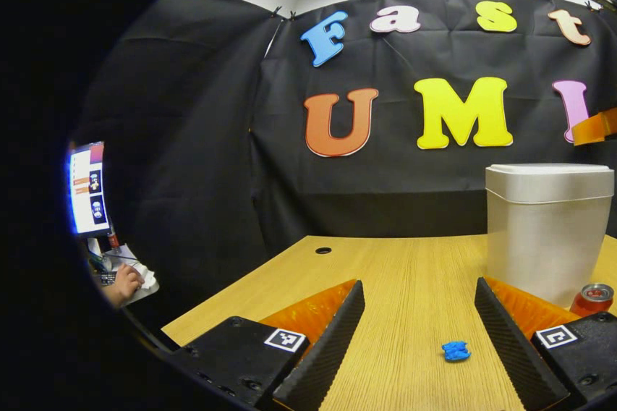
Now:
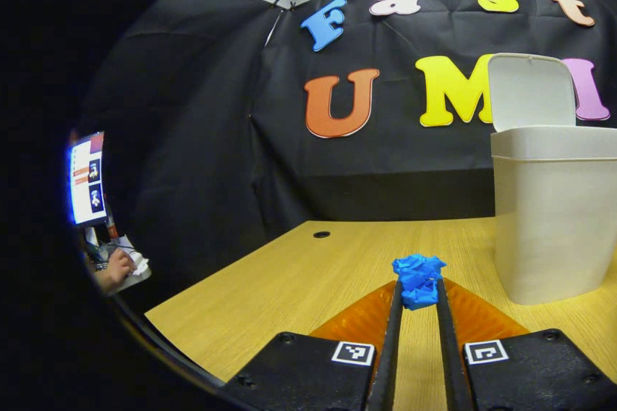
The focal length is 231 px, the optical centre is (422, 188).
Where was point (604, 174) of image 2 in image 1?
[586, 210]
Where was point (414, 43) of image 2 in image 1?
[413, 63]
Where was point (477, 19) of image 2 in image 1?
[475, 40]
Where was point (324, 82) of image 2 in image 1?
[324, 100]
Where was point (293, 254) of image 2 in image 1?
[299, 271]
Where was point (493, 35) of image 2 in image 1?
[490, 57]
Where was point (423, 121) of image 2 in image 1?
[420, 144]
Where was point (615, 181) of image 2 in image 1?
[596, 216]
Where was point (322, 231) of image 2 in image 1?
[324, 247]
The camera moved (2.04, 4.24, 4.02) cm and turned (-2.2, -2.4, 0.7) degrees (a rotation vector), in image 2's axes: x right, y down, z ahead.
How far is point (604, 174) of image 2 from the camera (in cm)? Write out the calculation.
In image 1: (586, 210)
Lens distortion: too large to triangulate
Depth ≈ 21.2 cm
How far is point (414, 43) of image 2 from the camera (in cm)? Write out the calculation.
In image 1: (413, 63)
Lens distortion: too large to triangulate
Depth ≈ 66.9 cm
